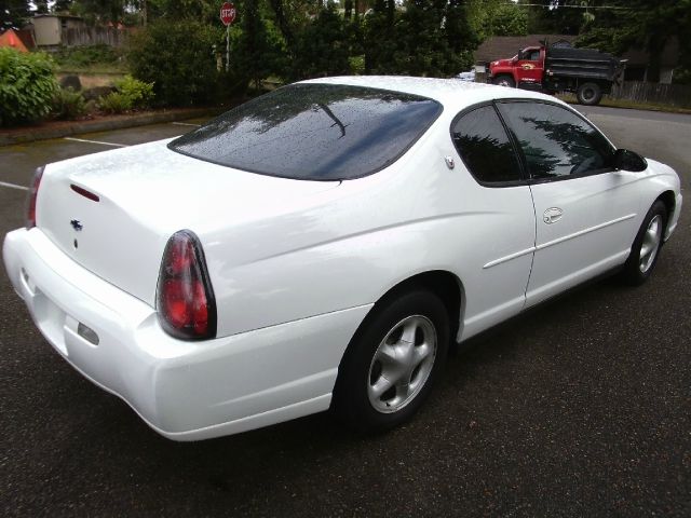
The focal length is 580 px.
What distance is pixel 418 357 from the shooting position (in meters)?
2.60

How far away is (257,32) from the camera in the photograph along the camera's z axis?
13852 mm

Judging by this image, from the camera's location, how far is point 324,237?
2107 mm

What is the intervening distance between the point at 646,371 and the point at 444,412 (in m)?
1.29

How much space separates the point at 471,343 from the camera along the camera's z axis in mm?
2896

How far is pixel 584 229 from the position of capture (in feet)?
11.0

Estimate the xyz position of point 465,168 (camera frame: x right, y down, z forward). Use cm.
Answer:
(55, -41, 267)

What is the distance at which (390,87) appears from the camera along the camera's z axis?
3.08m

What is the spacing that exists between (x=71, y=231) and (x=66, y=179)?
25 cm

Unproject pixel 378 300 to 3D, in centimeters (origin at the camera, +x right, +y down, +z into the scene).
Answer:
(13, 16, 228)

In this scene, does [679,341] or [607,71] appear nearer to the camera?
[679,341]

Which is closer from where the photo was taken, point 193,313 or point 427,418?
point 193,313

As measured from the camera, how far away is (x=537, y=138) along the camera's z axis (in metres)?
3.21

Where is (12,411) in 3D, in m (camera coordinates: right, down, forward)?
(-1.48, 0.68, 2.59)

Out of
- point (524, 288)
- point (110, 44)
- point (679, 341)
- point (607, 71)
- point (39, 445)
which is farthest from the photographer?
point (110, 44)

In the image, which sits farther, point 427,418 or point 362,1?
point 362,1

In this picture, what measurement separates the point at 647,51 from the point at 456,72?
28.2 m

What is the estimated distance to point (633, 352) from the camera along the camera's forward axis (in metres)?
3.45

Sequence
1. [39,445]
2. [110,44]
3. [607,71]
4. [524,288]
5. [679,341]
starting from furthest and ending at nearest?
[110,44]
[607,71]
[679,341]
[524,288]
[39,445]

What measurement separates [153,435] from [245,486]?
0.52 metres

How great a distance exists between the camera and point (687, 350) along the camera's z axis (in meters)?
3.50

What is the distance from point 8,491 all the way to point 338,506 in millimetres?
1212

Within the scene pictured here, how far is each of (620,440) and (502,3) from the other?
14.7m
